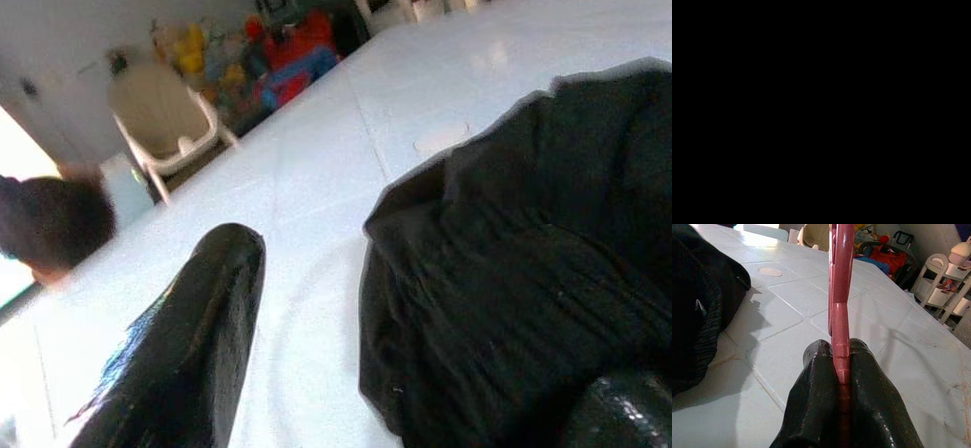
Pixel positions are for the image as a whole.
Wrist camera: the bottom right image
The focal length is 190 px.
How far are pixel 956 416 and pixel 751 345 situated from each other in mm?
219

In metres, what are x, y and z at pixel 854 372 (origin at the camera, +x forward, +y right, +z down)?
(0.067, 0.012, 0.014)

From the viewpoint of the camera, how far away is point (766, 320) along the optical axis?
9.20 inches

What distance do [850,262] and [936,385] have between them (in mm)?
210

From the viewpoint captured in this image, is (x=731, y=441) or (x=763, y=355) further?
(x=763, y=355)

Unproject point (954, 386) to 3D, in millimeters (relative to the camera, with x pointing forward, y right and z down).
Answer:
(230, 164, 66)

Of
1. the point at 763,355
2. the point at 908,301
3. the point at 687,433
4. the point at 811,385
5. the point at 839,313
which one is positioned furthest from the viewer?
the point at 908,301

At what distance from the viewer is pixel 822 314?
0.947 feet

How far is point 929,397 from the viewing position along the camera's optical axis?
0.663ft

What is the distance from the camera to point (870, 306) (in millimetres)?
377

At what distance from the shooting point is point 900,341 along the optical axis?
287mm

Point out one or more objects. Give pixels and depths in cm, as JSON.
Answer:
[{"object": "pink bar", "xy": [840, 294], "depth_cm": 8.2}]

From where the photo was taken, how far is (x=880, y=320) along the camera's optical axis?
1.089 ft

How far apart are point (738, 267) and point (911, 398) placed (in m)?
0.27

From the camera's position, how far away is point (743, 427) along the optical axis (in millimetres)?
123

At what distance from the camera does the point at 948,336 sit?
1.193 feet

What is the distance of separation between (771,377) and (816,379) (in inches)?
4.43

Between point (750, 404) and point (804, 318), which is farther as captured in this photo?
point (804, 318)
